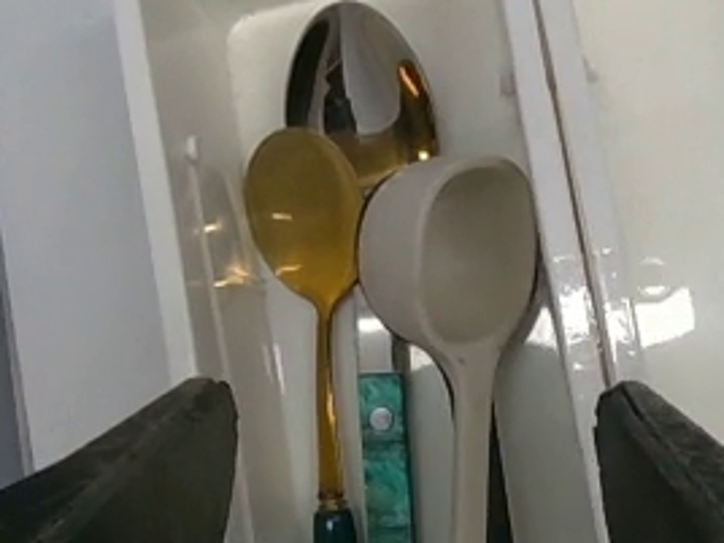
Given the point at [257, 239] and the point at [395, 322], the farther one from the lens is the point at [257, 239].
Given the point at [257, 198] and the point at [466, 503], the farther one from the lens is the point at [257, 198].
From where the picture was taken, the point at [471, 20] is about 30 centimeters away.
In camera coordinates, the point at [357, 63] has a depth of 27 centimeters.
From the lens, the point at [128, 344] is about 31 centimeters away.
